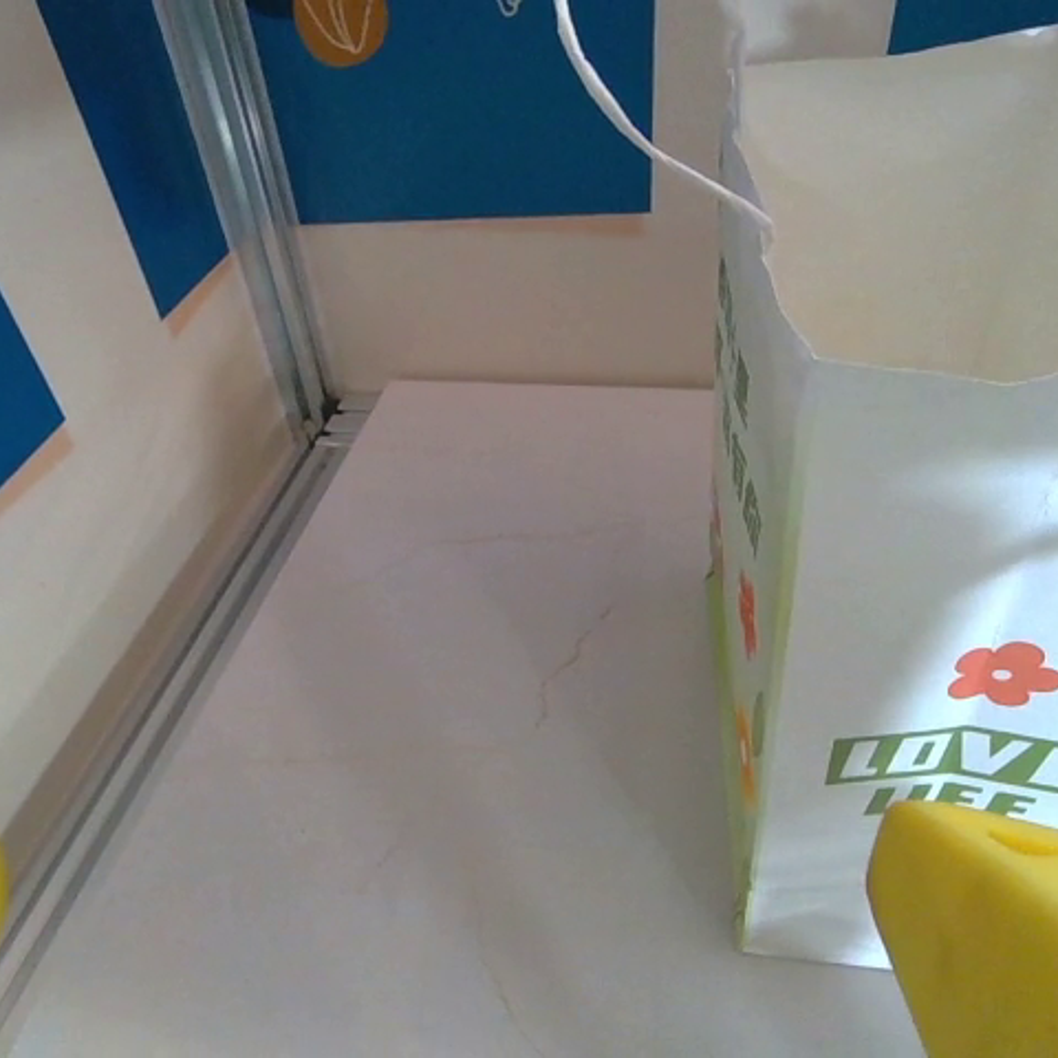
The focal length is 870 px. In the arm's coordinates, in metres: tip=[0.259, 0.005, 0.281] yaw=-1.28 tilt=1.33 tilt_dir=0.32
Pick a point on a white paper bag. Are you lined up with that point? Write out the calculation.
White paper bag: pixel (915, 552)
Going straight down, the gripper lands: below the picture
Offset right in the picture ≈ 0.104 m
Offset up in the picture ≈ 0.100 m
Picture right, in the arm's axes = (cos(yaw), sin(yaw)) = (cos(-1.28), sin(-1.28)) = (0.287, -0.958)
Picture up, in the arm's axes = (-sin(yaw), cos(yaw)) = (0.958, 0.287)
Move = offset right * picture right + offset up * picture up = 0.104 * (0.287, -0.958) + 0.100 * (0.958, 0.287) = (0.126, -0.071) m
Goal = tip + move = (0.259, 0.005) + (0.126, -0.071) = (0.385, -0.066) m
Length of the move = sqrt(0.126^2 + (-0.071)^2) = 0.145 m
Lined up (within 0.02 m)? 0.145 >= 0.02, so no
